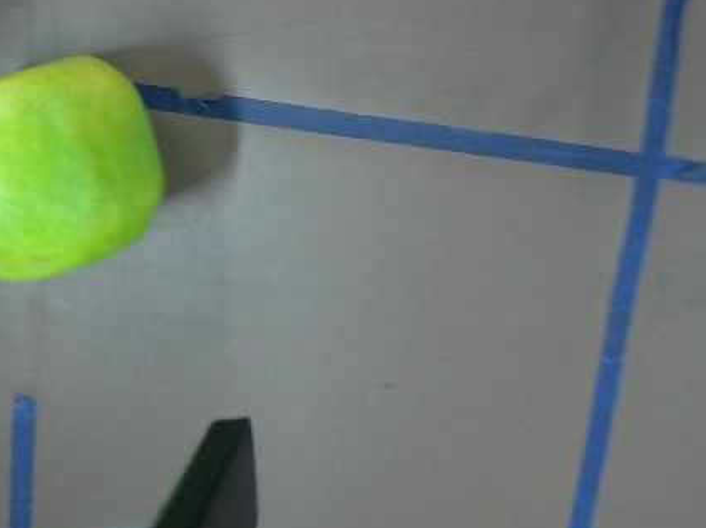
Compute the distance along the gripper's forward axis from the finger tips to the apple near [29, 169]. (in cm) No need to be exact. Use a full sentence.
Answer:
Moving straight along its axis, the tool tip reaches the level of the apple near [29, 169] after 10 centimetres.
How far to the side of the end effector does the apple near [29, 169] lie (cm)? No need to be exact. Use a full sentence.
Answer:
The lateral offset of the apple near [29, 169] from the gripper fingertips is 14 centimetres left.
